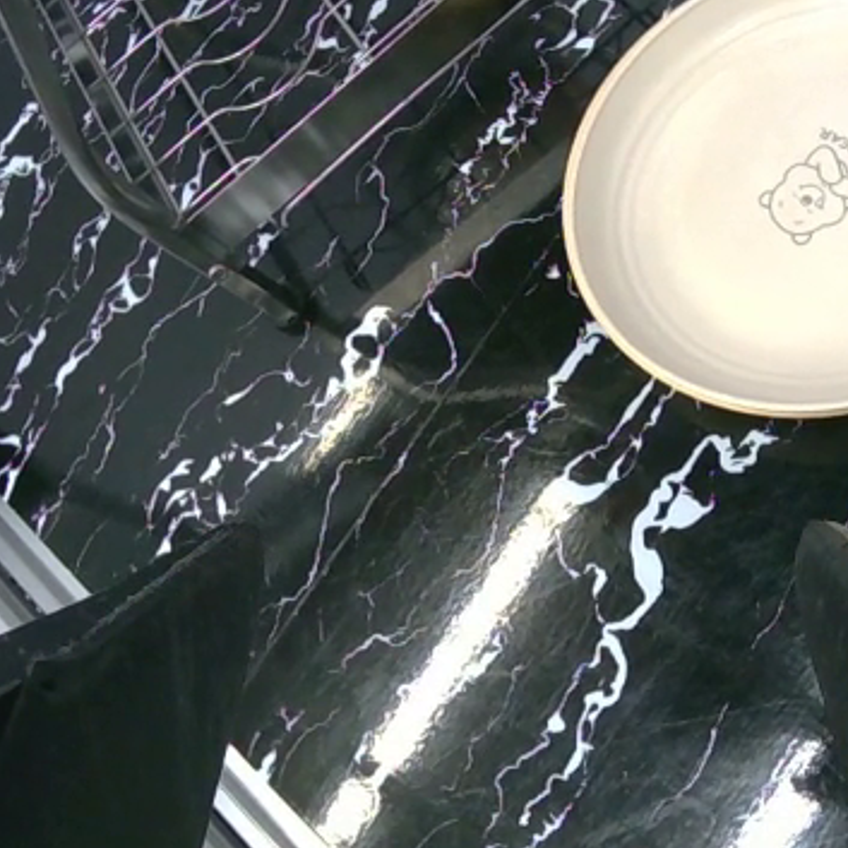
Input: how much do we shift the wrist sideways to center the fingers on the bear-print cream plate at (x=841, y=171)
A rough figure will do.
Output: right 123 millimetres
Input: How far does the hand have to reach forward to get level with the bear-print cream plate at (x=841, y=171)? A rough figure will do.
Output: 234 millimetres
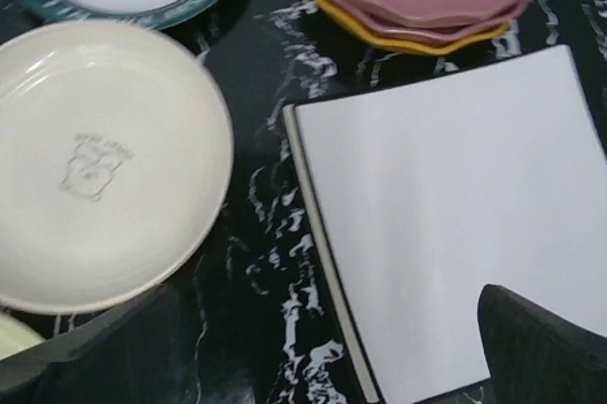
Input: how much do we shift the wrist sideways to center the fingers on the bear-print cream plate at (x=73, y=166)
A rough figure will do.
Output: left 175 millimetres
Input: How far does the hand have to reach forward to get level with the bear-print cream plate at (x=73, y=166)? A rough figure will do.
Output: 185 millimetres
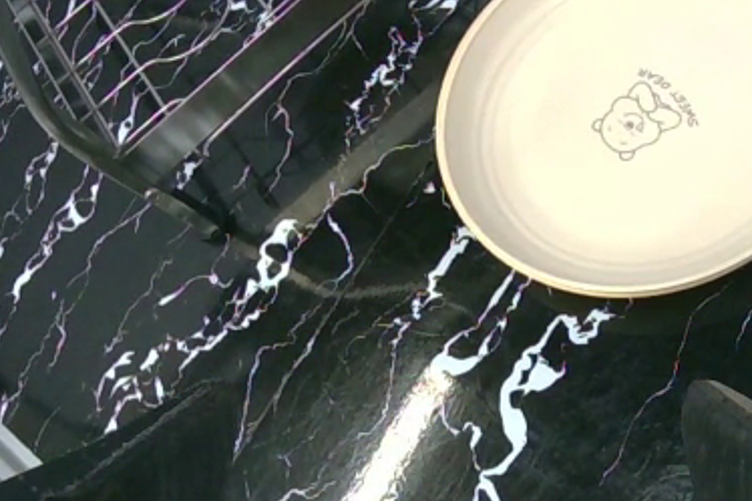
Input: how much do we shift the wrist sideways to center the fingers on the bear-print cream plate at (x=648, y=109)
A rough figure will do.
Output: right 94 millimetres
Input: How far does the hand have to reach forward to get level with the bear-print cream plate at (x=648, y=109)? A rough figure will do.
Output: 244 millimetres
